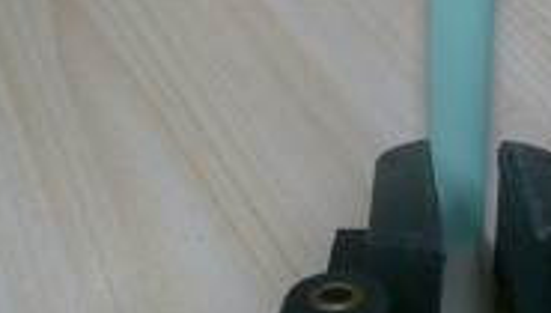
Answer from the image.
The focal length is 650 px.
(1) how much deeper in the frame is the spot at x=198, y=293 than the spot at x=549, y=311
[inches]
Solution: approx. 2.1 inches
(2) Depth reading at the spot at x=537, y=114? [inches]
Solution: approx. 4.7 inches
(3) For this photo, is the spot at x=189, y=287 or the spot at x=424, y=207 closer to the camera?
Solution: the spot at x=424, y=207
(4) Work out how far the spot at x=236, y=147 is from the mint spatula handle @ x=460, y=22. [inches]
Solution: approx. 2.0 inches
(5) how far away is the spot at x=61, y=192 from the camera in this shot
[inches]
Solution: approx. 5.5 inches
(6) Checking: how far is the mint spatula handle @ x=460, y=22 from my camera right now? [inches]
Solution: approx. 4.7 inches
